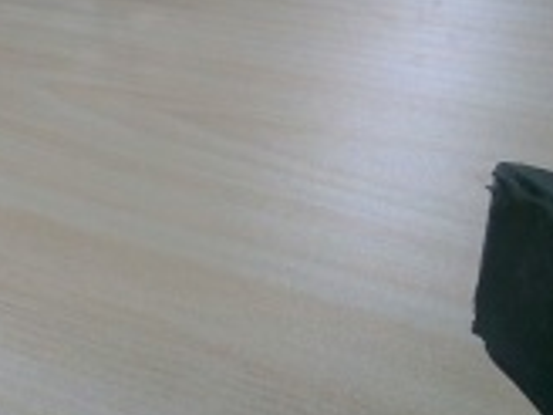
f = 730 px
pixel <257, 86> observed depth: 274 mm
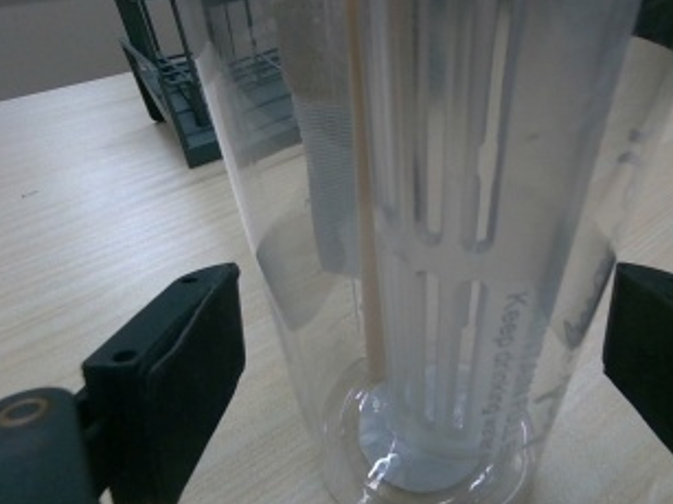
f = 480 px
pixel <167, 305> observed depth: 83 mm
